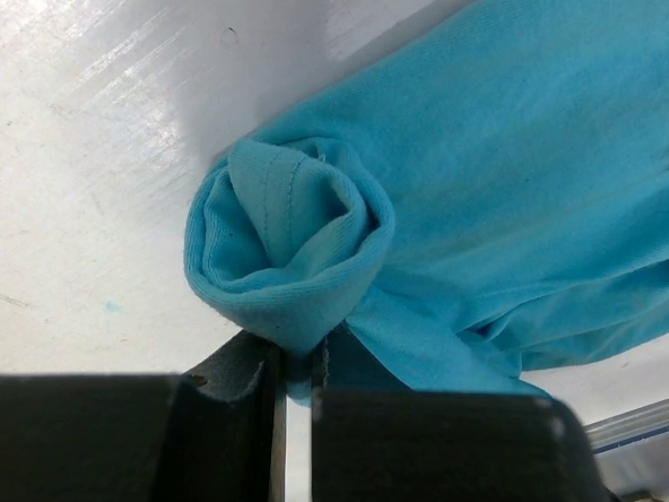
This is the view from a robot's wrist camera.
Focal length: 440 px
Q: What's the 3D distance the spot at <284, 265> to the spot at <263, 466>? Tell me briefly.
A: About 5.1 cm, straight-line.
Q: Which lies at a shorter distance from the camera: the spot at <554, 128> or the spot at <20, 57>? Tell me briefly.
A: That would be the spot at <20, 57>.
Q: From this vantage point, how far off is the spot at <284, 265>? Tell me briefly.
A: It's 11.4 cm away.
